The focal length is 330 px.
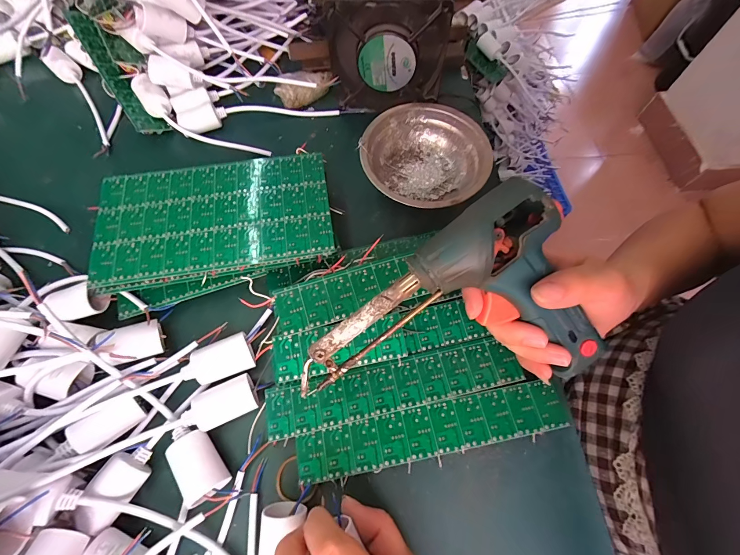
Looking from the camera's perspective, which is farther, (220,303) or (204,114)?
(204,114)

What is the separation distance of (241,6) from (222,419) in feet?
1.531

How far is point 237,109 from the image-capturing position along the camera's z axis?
0.397 meters

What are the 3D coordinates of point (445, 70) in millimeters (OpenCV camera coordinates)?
(95, -260, 416)

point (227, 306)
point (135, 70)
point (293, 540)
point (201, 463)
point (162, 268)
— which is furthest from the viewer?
point (135, 70)

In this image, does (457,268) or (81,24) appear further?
(81,24)

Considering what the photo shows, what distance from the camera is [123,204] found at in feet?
0.986

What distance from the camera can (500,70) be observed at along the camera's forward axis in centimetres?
63.7

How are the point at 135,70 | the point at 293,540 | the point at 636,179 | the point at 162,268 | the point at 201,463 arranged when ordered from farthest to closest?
1. the point at 636,179
2. the point at 135,70
3. the point at 162,268
4. the point at 201,463
5. the point at 293,540

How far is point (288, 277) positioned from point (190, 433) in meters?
0.141

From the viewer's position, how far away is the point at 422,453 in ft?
0.799

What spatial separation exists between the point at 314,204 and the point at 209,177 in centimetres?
10.5

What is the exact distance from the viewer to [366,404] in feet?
0.844

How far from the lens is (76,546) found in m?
0.200

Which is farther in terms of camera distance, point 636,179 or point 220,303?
point 636,179

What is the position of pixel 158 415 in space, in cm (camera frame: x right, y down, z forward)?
(-16.4, 10.7, 25.6)

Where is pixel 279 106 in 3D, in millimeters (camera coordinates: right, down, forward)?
(-111, -211, 407)

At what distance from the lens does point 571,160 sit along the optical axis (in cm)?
131.0

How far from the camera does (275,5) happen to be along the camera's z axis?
0.433m

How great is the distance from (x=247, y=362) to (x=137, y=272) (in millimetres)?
119

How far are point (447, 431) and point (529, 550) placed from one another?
0.318ft

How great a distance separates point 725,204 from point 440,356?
29.5 cm

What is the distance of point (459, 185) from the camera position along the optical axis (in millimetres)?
354
